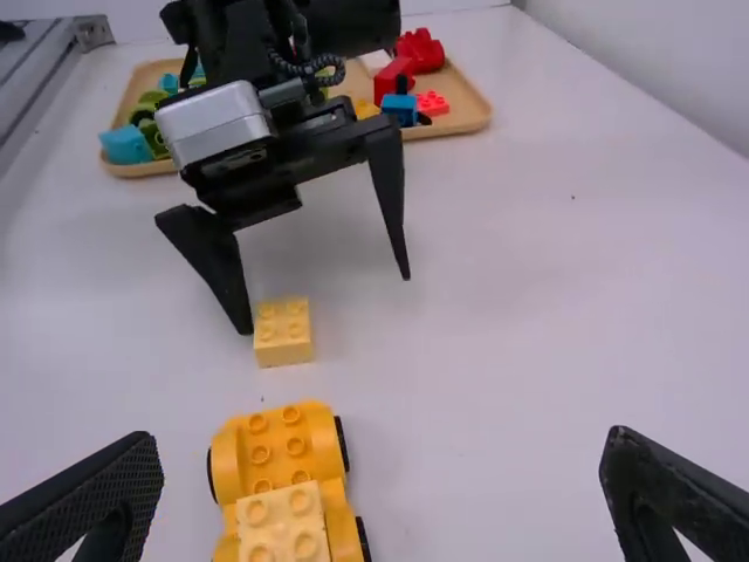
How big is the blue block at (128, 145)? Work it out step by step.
Actual size ≈ 3.5 cm
Opposite edges: (105, 152), (145, 141)
Size in the image = √((145 - 105)² + (152 - 141)²) = 41 px
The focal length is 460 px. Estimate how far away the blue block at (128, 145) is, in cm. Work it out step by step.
Distance from the camera = focal length · actual size / size in the image = 460 · 3.5 / 41 = 39.3 cm
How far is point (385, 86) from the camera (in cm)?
46.5
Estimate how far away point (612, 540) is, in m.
0.197
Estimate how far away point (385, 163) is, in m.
0.242
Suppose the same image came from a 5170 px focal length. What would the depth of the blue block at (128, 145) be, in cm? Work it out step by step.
Distance from the camera = focal length · actual size / size in the image = 5170 · 3.5 / 41 = 441.3 cm
